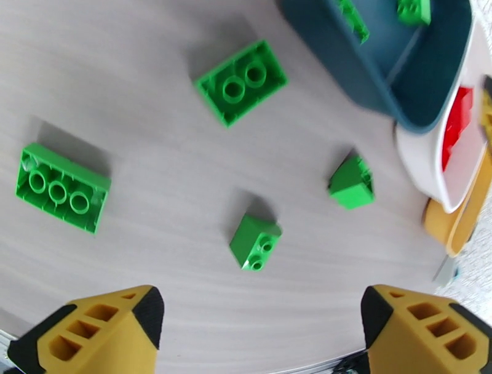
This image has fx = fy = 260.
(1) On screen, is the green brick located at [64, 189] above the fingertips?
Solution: Yes.
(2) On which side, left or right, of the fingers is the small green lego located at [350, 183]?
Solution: To center on the small green lego located at [350, 183], the arm must translate right.
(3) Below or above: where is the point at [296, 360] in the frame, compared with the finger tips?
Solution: In the frame, the point at [296, 360] is below the finger tips.
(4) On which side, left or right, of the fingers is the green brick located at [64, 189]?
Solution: To center on the green brick located at [64, 189], the arm must translate left.
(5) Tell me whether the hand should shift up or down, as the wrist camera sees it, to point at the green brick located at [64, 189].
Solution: In the camera picture, the vertical way to aim at the green brick located at [64, 189] is up.
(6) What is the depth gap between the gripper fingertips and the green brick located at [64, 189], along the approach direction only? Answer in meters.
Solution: The approach depth from the fingertips to the green brick located at [64, 189] is about 0.044 meters.
